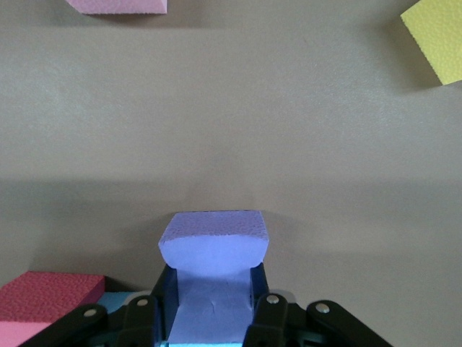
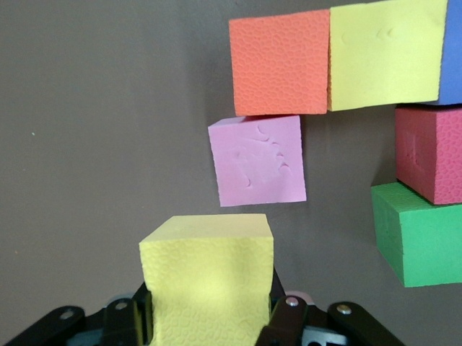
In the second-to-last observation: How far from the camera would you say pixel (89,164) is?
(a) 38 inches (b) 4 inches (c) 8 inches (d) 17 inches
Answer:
c
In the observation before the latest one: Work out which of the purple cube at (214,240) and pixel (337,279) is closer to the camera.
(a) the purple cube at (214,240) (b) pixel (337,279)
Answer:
a
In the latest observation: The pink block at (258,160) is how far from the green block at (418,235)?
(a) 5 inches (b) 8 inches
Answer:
a
